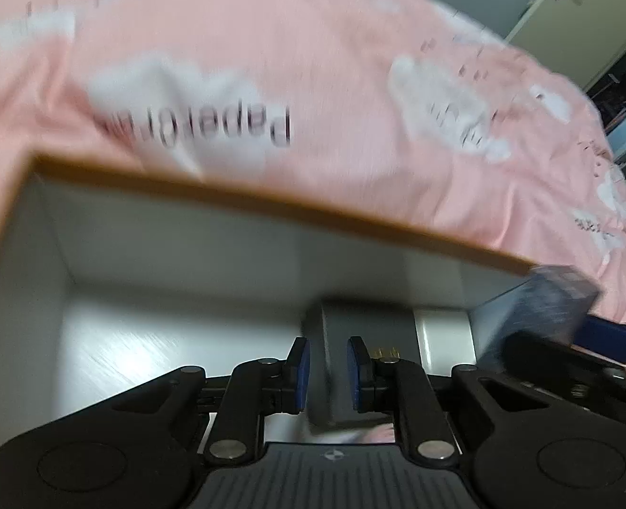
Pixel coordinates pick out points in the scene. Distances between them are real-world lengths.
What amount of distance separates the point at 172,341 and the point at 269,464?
0.539 feet

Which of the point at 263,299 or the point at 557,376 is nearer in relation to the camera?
the point at 557,376

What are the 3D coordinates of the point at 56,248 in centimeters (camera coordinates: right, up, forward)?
(-13.3, 0.4, 14.8)

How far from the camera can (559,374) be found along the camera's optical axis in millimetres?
100

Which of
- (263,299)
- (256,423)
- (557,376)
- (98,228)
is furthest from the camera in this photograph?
(263,299)

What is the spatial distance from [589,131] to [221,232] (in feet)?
3.264

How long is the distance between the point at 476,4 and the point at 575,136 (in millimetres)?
1265

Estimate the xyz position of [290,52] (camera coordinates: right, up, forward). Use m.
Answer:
(-0.021, 0.172, 0.267)

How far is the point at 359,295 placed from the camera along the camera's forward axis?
227mm

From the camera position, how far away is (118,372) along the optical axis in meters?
0.177

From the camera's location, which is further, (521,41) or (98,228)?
(521,41)

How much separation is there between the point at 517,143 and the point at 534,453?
22.55 inches

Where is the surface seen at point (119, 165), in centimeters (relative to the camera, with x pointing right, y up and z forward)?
(-7.1, 3.2, 11.2)

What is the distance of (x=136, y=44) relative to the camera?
0.230 m

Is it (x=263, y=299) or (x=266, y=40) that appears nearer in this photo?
(x=263, y=299)

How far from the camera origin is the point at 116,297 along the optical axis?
0.195m

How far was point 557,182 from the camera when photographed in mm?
483

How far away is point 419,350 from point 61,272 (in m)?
0.239

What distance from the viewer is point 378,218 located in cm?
15.3

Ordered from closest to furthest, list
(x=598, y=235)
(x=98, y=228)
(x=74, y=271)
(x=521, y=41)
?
1. (x=98, y=228)
2. (x=74, y=271)
3. (x=598, y=235)
4. (x=521, y=41)

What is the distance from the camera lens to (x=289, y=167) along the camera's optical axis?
0.845 ft

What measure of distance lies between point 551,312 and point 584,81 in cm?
255.1

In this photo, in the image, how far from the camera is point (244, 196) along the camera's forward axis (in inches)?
5.24
